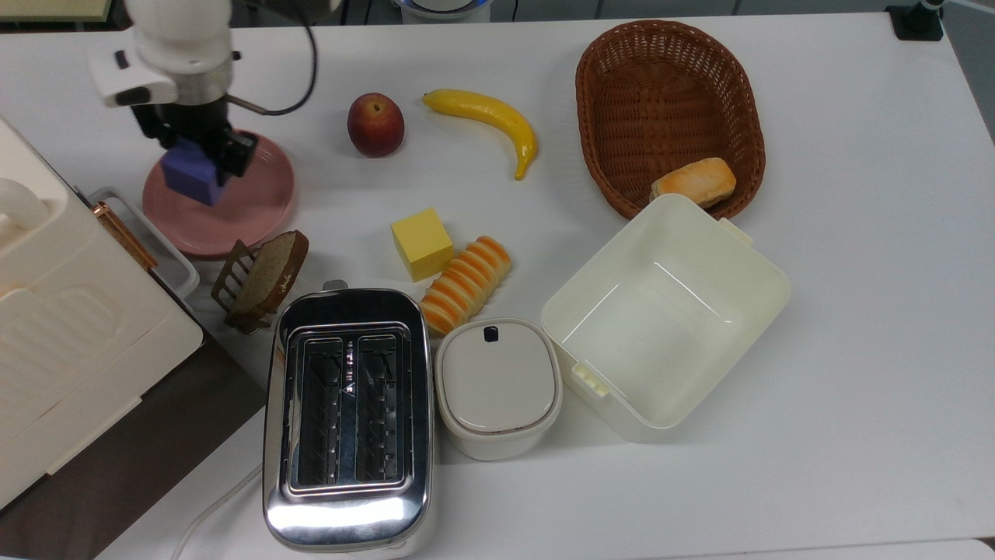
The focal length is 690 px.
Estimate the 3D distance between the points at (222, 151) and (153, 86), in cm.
15.6
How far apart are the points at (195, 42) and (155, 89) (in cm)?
7.5
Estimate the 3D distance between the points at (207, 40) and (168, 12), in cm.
4.9
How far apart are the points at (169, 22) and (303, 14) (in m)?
0.13
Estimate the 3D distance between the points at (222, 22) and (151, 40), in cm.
6.5
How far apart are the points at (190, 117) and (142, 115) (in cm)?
10.3
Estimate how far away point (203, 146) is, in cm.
77.4
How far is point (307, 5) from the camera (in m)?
0.66
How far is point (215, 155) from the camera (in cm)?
79.3
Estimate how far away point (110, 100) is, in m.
0.65
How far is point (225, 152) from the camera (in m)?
0.82
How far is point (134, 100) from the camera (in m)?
0.66
